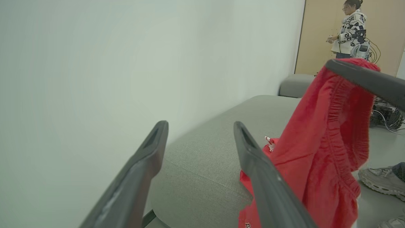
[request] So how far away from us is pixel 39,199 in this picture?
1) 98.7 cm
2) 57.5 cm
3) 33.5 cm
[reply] 3)
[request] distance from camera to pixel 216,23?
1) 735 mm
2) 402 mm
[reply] 1)
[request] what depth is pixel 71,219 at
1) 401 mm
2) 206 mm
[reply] 1)
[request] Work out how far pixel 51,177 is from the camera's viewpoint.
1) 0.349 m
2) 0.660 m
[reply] 1)
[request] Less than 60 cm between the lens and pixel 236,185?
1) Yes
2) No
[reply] 1)
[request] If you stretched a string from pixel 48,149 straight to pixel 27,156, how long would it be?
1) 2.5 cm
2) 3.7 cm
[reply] 2)
